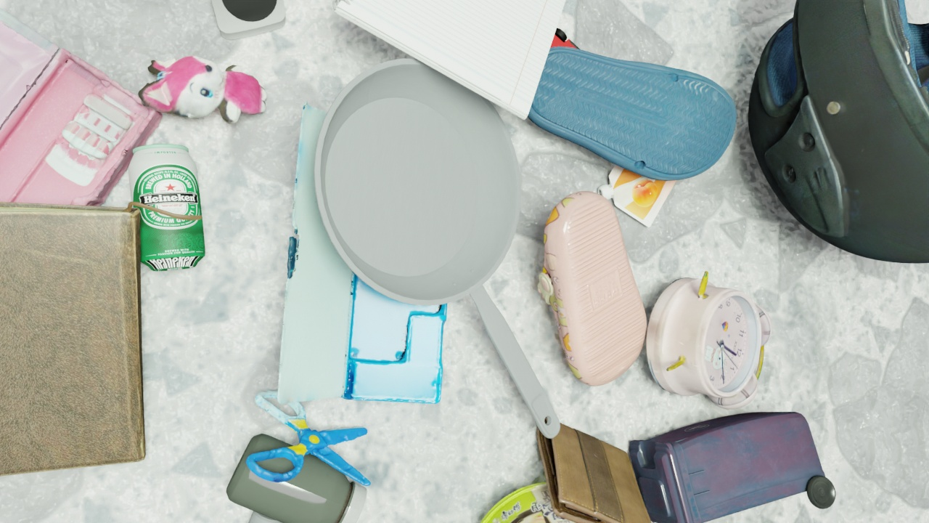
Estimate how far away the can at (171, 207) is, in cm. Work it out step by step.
Edge pixels: (159, 144), (173, 269)
Real size across the view: about 10.5 cm
Size in pixels = sqrt((173 - 159)^2 + (269 - 144)^2) = 126 px
Focal length: about 670 px
Depth = focal length * real size / size in pixels = 670 * 10.5 / 126 = 55.8 cm
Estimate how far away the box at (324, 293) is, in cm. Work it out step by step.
Edge pixels: (320, 109), (301, 400)
Real size across the view: about 25.8 cm
Size in pixels = sqrt((320 - 301)^2 + (400 - 109)^2) = 292 px
Depth = focal length * real size / size in pixels = 670 * 25.8 / 292 = 59.2 cm
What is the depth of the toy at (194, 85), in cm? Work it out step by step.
Edge pixels: (145, 84), (264, 108)
Real size across the view: about 10.3 cm
Size in pixels = sqrt((264 - 145)^2 + (108 - 84)^2) = 121 px
Depth = focal length * real size / size in pixels = 670 * 10.3 / 121 = 57.0 cm
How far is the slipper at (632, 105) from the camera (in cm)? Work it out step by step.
Edge pixels: (539, 80), (731, 142)
Real size across the view: about 19.3 cm
Size in pixels = sqrt((731 - 539)^2 + (142 - 80)^2) = 202 px
Depth = focal length * real size / size in pixels = 670 * 19.3 / 202 = 64.0 cm
